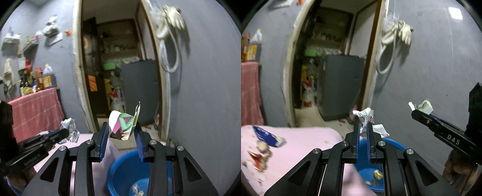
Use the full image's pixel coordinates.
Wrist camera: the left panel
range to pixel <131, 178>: 0.358 m
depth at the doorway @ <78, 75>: 0.712 m
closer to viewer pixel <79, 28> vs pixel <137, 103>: Pixel <79, 28>
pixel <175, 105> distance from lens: 0.727 m
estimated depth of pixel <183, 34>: 0.400 m
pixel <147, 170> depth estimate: 0.372 m
